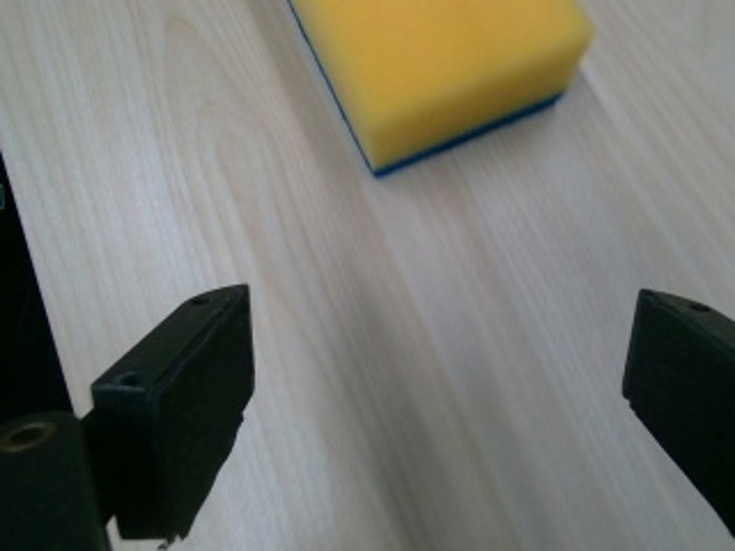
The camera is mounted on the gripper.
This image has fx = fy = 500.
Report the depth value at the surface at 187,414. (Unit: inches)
2.8 inches
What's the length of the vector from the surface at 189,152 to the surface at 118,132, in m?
0.027 meters
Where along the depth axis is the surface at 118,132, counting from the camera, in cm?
17.3 centimeters
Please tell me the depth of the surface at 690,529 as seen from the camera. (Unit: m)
0.135 meters
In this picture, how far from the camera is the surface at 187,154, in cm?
17.0 centimeters
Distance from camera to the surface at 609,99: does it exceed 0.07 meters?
yes
